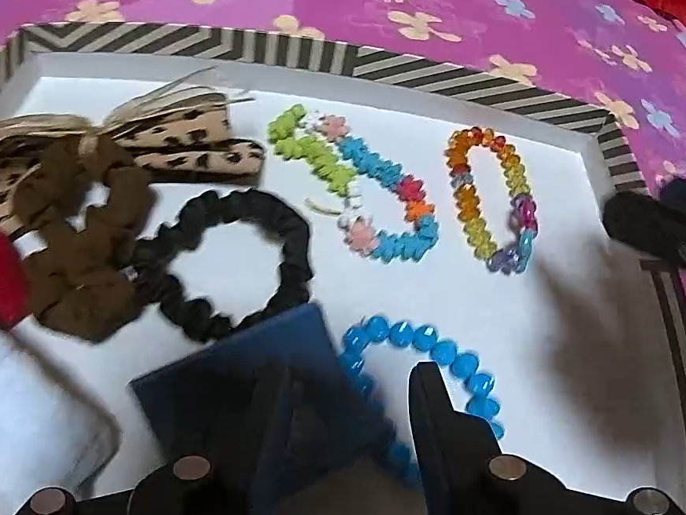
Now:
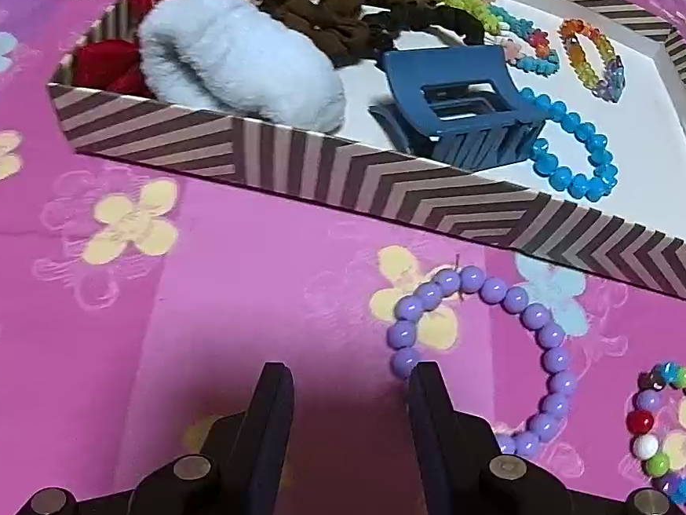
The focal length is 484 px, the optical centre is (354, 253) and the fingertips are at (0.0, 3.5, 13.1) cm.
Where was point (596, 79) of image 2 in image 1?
[492, 246]
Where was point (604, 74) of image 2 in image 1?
[507, 230]
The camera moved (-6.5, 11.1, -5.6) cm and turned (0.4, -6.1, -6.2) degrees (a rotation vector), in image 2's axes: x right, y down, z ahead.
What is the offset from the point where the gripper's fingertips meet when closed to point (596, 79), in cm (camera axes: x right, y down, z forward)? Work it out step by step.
Match in image 1: (492, 246)
Lens distortion: too large to triangulate
Depth by eye ≈ 25.4 cm
Right of the camera ≈ 14.7 cm
Down from the camera ≈ -10.5 cm
From the fingertips = (right, down, depth) − fingertips = (14.7, -10.5, 25.4) − (0.0, 3.5, 13.1) = (14.7, -14.0, 12.3) cm
Is that point where the fingertips would close? no
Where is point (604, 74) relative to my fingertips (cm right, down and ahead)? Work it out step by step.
Match in image 1: (507, 230)
Lens distortion: too large to triangulate
Depth by eye ≈ 26.6 cm
Right of the camera ≈ 16.1 cm
Down from the camera ≈ -11.5 cm
From the fingertips = (right, down, depth) − fingertips = (16.1, -11.5, 26.6) − (0.0, 3.5, 13.1) = (16.1, -15.0, 13.5) cm
Is that point where the fingertips would close? no
